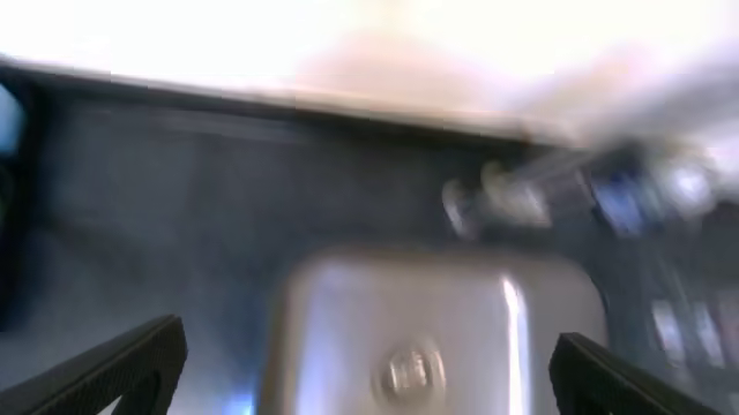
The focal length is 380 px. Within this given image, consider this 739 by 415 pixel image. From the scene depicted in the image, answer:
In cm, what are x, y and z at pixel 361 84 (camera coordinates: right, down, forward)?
(-0.6, -13.2, 39.5)

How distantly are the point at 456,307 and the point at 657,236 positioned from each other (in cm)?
32.2

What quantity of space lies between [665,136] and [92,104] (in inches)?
27.77

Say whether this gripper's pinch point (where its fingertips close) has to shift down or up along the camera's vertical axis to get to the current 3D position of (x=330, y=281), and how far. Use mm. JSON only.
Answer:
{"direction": "down", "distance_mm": 46}

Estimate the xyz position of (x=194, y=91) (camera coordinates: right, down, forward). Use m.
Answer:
(-0.181, -0.125, 0.393)

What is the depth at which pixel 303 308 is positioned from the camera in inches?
16.54

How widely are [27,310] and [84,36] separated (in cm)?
27.1

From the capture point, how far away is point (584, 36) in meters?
0.323

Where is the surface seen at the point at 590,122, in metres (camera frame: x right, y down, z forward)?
(0.287, -0.114, 0.483)

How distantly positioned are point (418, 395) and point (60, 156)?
47.0 cm

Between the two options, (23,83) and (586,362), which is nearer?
(586,362)

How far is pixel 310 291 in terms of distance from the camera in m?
0.425

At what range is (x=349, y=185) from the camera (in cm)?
45.5

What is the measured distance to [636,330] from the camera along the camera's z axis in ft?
1.632

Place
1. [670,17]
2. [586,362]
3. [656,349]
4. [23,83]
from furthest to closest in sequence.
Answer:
[656,349], [23,83], [670,17], [586,362]

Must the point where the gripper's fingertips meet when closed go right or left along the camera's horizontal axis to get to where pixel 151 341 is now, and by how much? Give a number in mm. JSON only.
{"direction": "left", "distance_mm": 48}

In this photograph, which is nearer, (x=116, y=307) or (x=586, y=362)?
(x=586, y=362)

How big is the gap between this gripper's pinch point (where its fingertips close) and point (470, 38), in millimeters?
305

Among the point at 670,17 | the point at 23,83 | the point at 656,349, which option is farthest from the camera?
the point at 656,349

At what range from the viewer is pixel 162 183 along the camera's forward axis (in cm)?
41.3

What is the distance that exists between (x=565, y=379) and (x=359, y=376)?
366 mm

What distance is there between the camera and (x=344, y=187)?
17.85 inches

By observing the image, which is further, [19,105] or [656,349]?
[656,349]

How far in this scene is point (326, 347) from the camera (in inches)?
16.48

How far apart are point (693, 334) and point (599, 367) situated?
0.603 metres

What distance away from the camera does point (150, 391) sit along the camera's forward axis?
0.082 metres

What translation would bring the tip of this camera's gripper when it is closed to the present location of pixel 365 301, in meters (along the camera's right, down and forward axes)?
(-0.003, 0.069, 0.338)
